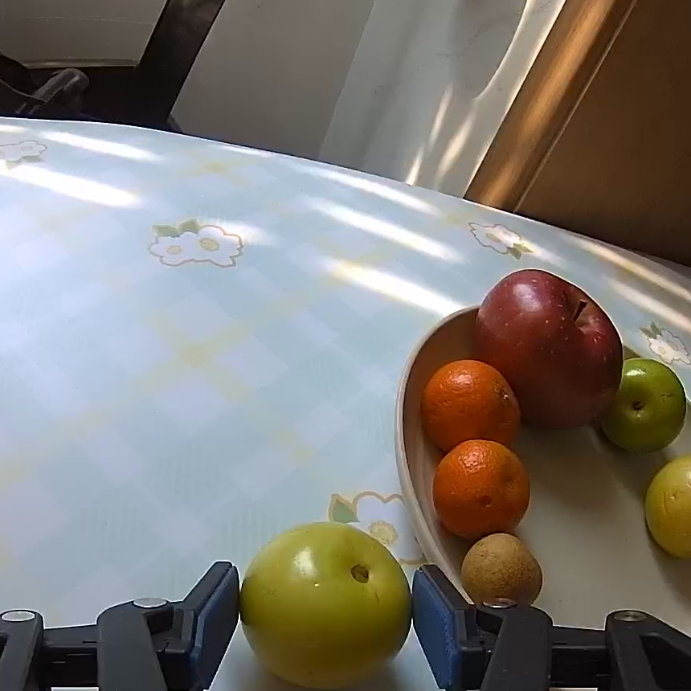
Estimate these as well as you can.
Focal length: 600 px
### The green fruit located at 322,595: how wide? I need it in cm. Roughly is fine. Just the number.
4

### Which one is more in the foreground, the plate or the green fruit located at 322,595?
green fruit

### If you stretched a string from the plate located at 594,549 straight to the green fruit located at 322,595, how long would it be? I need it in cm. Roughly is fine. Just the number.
15

